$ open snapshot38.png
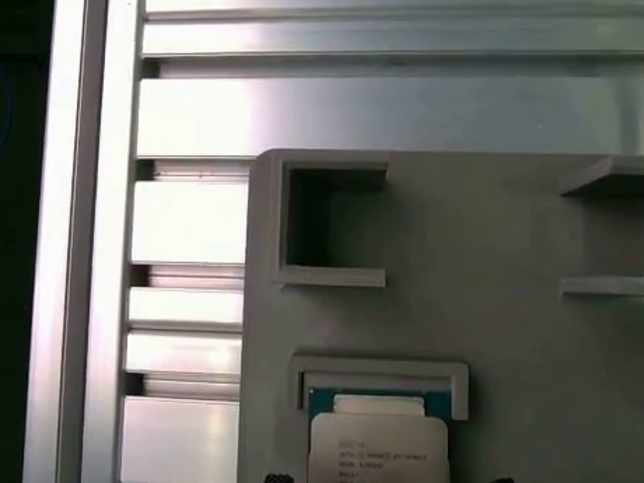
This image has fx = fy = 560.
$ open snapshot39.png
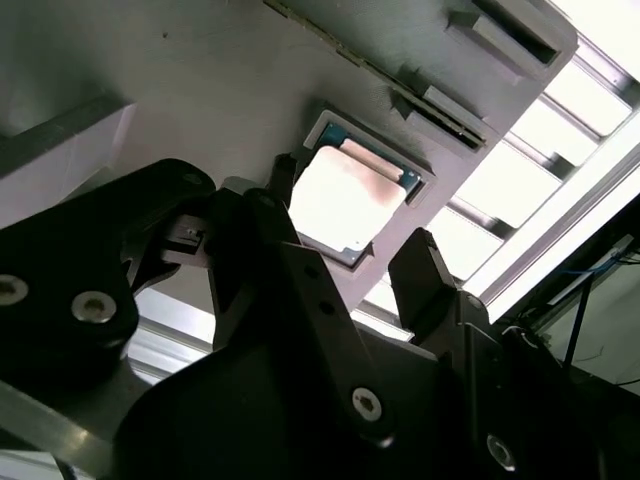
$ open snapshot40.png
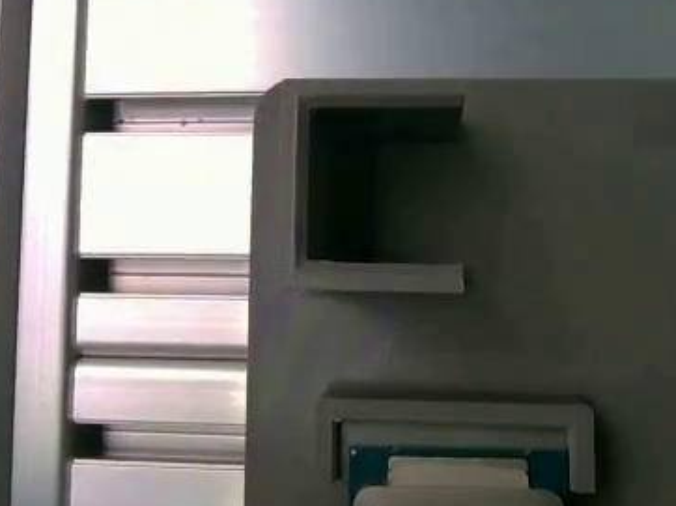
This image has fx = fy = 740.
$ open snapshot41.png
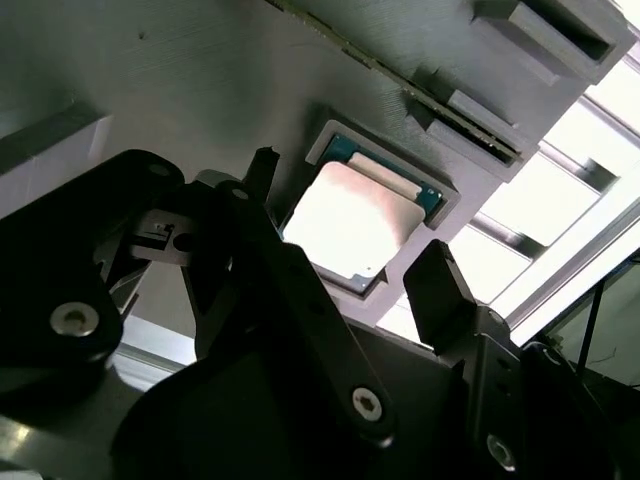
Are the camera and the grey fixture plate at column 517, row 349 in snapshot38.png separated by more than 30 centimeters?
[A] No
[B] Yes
[A]
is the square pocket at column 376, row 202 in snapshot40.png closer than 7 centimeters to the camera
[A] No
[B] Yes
[A]
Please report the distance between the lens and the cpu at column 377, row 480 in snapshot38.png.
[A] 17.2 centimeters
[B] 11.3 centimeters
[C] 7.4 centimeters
[A]
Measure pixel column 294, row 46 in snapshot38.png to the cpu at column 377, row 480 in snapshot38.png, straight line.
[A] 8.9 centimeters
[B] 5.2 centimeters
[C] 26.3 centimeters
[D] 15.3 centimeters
[D]
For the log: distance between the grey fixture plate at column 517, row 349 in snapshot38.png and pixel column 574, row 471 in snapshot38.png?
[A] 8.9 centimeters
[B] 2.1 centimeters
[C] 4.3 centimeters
[C]
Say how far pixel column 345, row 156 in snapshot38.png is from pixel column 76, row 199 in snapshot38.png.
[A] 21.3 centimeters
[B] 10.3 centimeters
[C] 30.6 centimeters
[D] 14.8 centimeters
[B]
